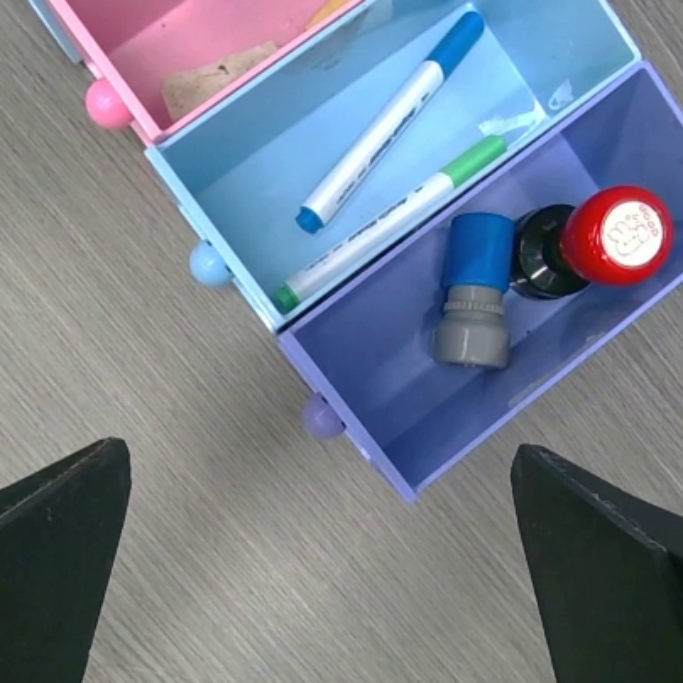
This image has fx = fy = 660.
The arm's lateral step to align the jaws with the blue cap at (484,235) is 6.6 cm right.
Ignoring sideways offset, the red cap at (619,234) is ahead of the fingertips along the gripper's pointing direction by 10.6 cm.
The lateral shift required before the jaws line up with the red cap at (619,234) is 10.4 cm right.
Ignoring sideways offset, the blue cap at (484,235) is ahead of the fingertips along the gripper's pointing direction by 14.1 cm.
